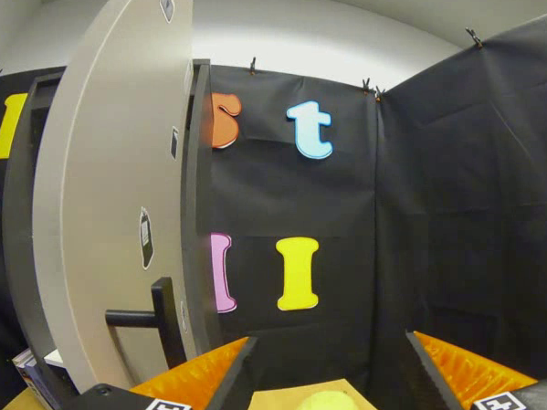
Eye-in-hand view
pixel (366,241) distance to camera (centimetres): 107.9
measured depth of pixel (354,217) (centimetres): 108.7
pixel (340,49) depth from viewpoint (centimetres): 130.4
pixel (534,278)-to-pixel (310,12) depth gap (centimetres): 93.2
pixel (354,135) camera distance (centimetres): 114.6
